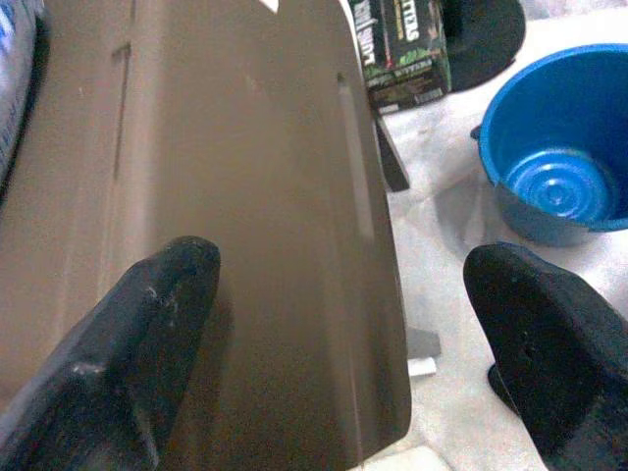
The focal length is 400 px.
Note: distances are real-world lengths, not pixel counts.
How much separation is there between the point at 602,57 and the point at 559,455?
66.9cm

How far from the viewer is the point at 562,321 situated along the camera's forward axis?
0.065m

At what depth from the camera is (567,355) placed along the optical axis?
0.064 meters

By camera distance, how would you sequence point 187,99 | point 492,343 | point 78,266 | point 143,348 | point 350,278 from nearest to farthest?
point 143,348
point 492,343
point 78,266
point 187,99
point 350,278

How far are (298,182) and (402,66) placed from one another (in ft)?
2.142

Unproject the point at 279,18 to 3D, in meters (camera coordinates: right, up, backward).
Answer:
(-0.023, 0.135, -0.243)

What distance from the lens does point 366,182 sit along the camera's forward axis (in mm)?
272

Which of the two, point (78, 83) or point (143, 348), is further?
point (78, 83)

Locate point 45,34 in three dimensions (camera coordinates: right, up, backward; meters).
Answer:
(-0.154, 0.115, -0.225)

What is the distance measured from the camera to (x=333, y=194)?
0.767ft

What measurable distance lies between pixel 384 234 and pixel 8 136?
22.4 cm

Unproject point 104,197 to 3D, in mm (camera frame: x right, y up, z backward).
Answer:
(-76, 14, -141)

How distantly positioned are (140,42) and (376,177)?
176 mm

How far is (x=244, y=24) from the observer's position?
0.698ft

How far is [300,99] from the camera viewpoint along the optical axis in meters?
0.235

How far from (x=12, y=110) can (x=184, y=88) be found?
0.112m

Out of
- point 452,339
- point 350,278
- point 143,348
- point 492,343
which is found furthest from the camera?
point 452,339

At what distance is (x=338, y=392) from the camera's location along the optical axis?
0.180 meters

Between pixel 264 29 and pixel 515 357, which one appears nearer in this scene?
pixel 515 357

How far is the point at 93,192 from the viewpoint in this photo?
0.145 m

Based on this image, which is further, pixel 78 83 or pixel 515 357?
pixel 78 83

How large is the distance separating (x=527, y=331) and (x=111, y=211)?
13.0cm

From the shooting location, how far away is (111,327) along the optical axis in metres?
0.061
